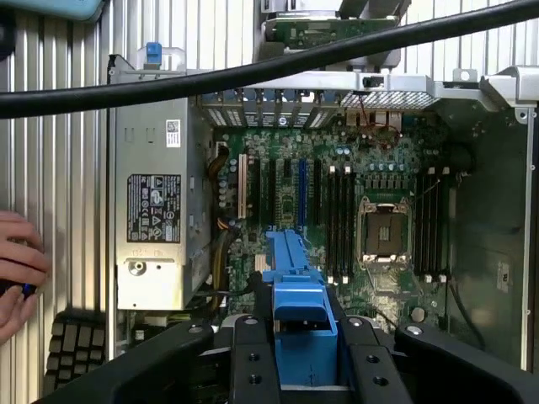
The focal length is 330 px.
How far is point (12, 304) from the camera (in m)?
0.421
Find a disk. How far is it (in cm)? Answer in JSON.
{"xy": [299, 306], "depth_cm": 11.0}
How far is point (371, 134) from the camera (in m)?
0.458
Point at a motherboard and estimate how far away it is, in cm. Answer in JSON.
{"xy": [337, 210], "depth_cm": 46.0}
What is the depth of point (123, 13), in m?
0.466
